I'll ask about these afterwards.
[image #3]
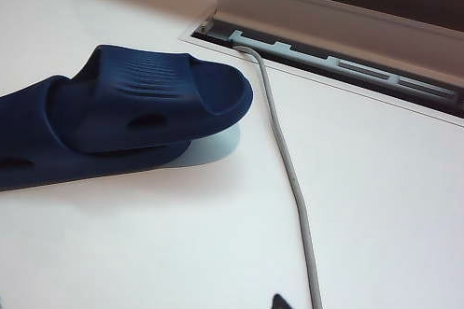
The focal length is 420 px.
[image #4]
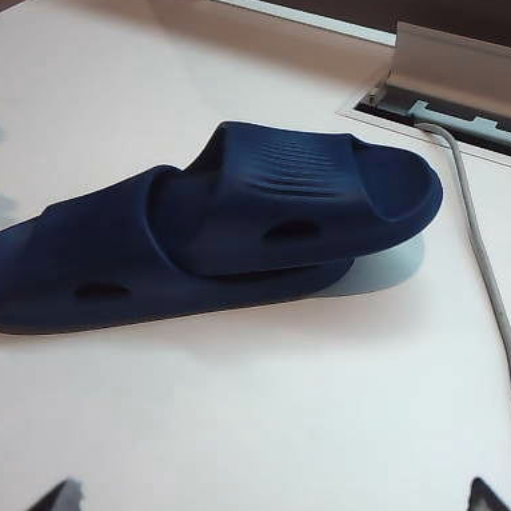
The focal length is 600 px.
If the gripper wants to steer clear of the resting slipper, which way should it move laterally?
right
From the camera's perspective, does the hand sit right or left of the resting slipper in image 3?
right
